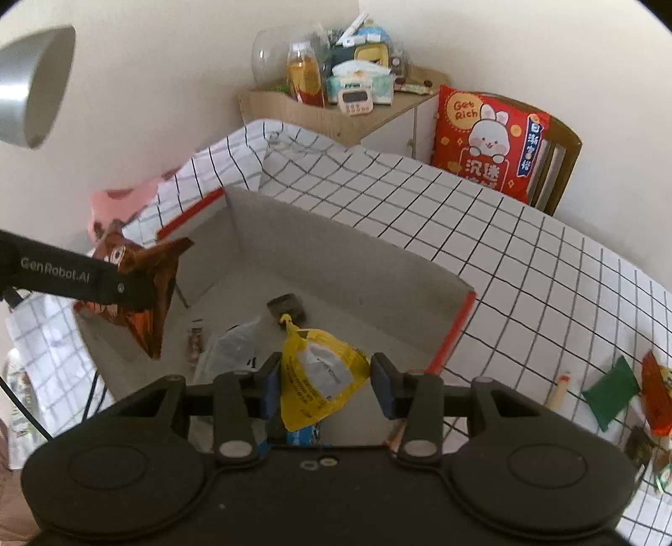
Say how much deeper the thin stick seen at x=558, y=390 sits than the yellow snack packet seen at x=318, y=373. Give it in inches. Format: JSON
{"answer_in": 4.3}
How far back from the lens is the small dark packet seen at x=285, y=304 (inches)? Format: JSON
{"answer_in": 12.0}
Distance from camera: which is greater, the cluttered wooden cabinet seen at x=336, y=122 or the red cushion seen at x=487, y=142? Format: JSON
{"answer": "red cushion"}
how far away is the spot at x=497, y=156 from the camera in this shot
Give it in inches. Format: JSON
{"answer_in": 30.0}
